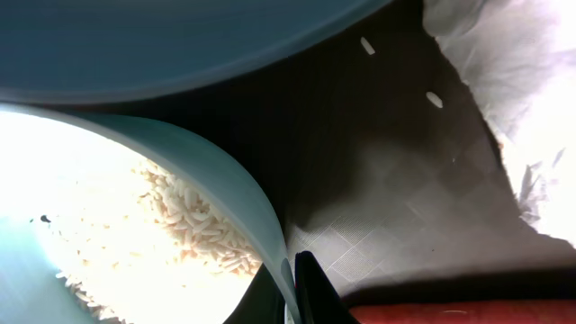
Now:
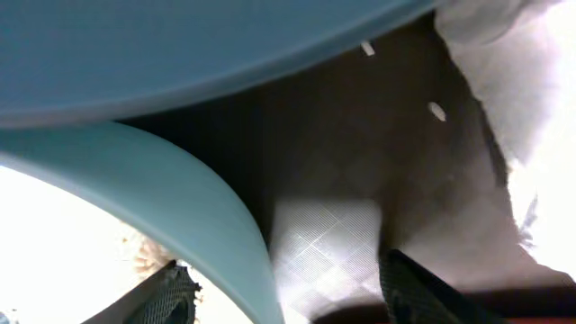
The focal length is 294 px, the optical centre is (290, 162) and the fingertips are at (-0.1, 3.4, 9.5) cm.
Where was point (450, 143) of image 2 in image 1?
[450, 129]
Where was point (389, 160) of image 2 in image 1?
[396, 147]
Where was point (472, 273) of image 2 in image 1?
[485, 254]
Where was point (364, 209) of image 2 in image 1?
[378, 193]
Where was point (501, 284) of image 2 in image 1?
[517, 265]
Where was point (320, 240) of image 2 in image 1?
[337, 222]
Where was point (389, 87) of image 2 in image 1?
[391, 81]
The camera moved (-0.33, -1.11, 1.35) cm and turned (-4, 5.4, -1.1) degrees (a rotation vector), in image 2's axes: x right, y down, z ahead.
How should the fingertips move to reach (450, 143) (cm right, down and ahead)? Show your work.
Same point in image 1: (450, 129)
Lens distortion: small
Corrected for the turn = (450, 129) rotated by (4, -5.4, 1.1) degrees = (418, 113)
Disparity in x = 418 - 450 = -32 px
Pixels from centre = 418 - 290 = 128 px
Depth = (focal length * move right - pixels from centre * move ahead) / disparity = (294 * (-0.33) - 128 * 1.35) / (-32) = (-97.02 - 172.8) / (-32) = -269.82 / (-32) = 8.4 cm
Right of the camera = (x - centre x) * depth / focal length = (450 - 290) * 8.4 / 294 = 4.6 cm
Down from the camera = (y - centre y) * depth / focal length = (143 - 162) * 8.4 / 294 = -0.5 cm
Offset = (right, down, depth) - fingertips = (4.6, -0.5, 8.4) - (-0.1, 3.4, 9.5) = (4.7, -3.9, -1.1) cm
Would closing now pinch that exact spot? no
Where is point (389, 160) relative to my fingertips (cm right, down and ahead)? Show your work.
Same point in image 1: (396, 147)
Lens distortion: small
Corrected for the turn = (396, 147) rotated by (4, -5.4, 1.1) degrees = (367, 129)
Disparity in y = 129 - 160 = -31 px
Pixels from centre = 129 - 162 = -33 px
Depth = (focal length * move down - pixels from centre * move ahead) / disparity = (294 * (-1.11) - (-33) * 1.35) / (-31) = (-326.34 - (-44.55)) / (-31) = -281.79 / (-31) = 9.1 cm
Right of the camera = (x - centre x) * depth / focal length = (389 - 290) * 9.1 / 294 = 3.1 cm
Down from the camera = (y - centre y) * depth / focal length = (160 - 162) * 9.1 / 294 = -0.1 cm
Offset = (right, down, depth) - fingertips = (3.1, -0.1, 9.1) - (-0.1, 3.4, 9.5) = (3.2, -3.5, -0.4) cm
Would closing now pinch that exact spot? no
